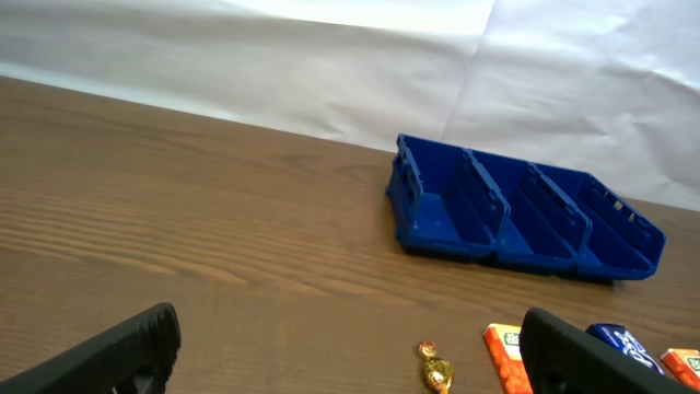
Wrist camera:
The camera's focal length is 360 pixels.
<question>Distance the end effector must still advance to draw even with the orange box near (501, 335)? (Unit: cm)</question>
<answer>about 15.6cm</answer>
<question>How far does the hand have to reach forward to get level with the gold-wrapped candy? (Unit: cm)</question>
<answer>about 11.3cm</answer>
<question>How much higher or lower than the tool line is the gold-wrapped candy, as seen by the wrist camera? (Unit: cm)</question>
<answer>16.3cm down</answer>
<question>The gold-wrapped candy, left or right of the fingertips, and how much? (Unit: cm)</question>
<answer>6.6cm right</answer>
<question>Based on the wrist camera, what up or down move of the end effector aligns it with the orange box near (501, 335)? (Unit: cm)</question>
<answer>16.7cm down</answer>
<question>The orange box near (501, 335) is on the left or the right of the end effector?</question>
<answer>right</answer>
